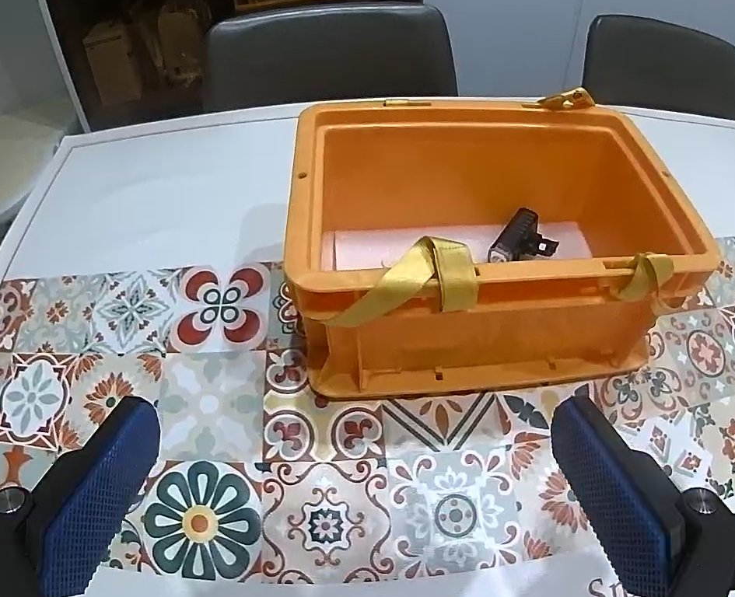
> How far from the camera would you say the spot at pixel column 365, row 371 is? Report lengths in cm.
36.3 centimeters
> The spot at pixel column 440, row 91 — depth? Report lengths in cm.
68.5 centimeters
> Roughly how far is the spot at pixel column 351, row 163 from the spot at pixel column 305, row 448 in the actual scene? Report lengths in cm.
23.8 centimeters
> What's the distance to the spot at pixel column 249, row 308 from the camera position? Report lengths in cm.
42.8 centimeters
> Which is farther out, the spot at pixel column 33, row 351 or the spot at pixel column 30, row 212?
the spot at pixel column 30, row 212
> Looking at this photo, what's the depth of the spot at pixel column 305, row 448? Report lengths in cm.
34.8 centimeters
> Report the depth value at the spot at pixel column 351, row 163. Report lengths in cm.
40.1 centimeters
